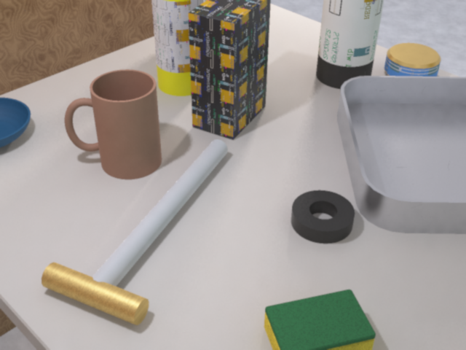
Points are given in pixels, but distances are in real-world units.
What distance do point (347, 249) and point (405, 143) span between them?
23.0cm

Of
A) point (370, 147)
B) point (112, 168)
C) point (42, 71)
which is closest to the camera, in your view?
point (112, 168)

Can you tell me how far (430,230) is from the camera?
69.7 centimetres

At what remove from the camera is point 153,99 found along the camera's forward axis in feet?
2.40

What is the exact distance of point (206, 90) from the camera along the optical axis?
81.7cm

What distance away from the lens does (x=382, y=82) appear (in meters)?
0.90

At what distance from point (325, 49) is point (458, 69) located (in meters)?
1.62

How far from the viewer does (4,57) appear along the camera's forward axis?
1.06 metres

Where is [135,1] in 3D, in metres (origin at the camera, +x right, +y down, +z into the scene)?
(-0.194, -0.344, 1.213)

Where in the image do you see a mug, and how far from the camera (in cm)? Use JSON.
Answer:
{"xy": [122, 123], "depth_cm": 72.1}

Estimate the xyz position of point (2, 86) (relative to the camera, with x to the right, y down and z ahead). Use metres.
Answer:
(-0.410, -0.157, 1.088)

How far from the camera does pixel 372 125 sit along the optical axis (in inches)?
34.27

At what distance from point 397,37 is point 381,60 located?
166.4 centimetres

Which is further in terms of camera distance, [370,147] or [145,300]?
[370,147]

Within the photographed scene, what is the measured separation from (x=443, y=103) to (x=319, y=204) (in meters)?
0.33

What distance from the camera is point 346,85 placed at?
2.891 ft

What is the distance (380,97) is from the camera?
0.91 m

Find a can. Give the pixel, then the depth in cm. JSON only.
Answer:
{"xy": [412, 60], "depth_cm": 96.0}

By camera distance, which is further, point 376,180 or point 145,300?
point 376,180
